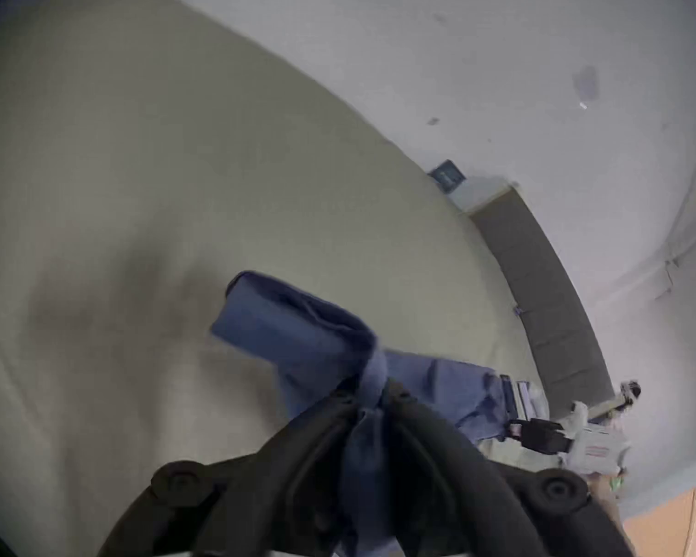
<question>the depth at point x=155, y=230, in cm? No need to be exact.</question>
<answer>Its depth is about 21 cm.</answer>
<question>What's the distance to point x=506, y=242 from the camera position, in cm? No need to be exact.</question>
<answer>107 cm from the camera.</answer>
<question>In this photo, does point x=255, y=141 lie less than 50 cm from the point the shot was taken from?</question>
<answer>Yes.</answer>
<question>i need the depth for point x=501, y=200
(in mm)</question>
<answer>The camera is 1155 mm from point x=501, y=200.</answer>
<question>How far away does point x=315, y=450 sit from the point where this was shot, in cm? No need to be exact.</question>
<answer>I'd estimate 7 cm.</answer>
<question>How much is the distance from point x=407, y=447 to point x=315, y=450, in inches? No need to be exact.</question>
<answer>Close to 1 in.</answer>
